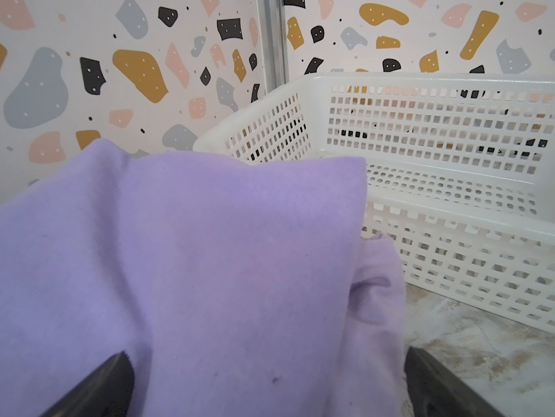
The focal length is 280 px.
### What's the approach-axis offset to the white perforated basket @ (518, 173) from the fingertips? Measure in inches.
It's 9.2 in.

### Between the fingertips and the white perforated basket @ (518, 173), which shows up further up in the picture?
The white perforated basket @ (518, 173) is further up in the picture.

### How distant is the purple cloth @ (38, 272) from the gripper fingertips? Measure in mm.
Around 95 mm to the purple cloth @ (38, 272).

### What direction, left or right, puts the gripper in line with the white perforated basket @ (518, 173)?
For the white perforated basket @ (518, 173), it's right.

